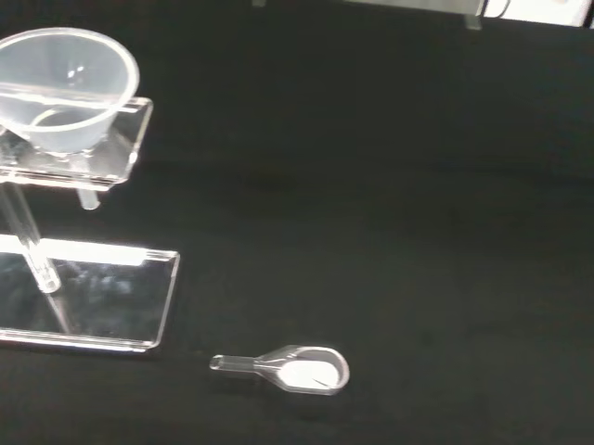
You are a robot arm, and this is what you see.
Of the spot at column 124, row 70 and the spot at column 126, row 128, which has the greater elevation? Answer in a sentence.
The spot at column 124, row 70 is higher.

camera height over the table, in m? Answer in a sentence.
It's 0.425 metres up.

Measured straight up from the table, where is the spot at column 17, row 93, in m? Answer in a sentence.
It's 0.206 metres up.

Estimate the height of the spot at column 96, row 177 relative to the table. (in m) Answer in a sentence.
It's 0.180 metres up.

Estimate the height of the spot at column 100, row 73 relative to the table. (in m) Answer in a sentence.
Its height is 0.212 metres.

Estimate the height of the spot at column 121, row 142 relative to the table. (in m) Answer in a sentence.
It's 0.184 metres up.

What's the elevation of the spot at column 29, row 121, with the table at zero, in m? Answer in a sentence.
It's 0.207 metres up.

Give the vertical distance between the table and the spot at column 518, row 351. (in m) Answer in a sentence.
It's 0.000 metres up.

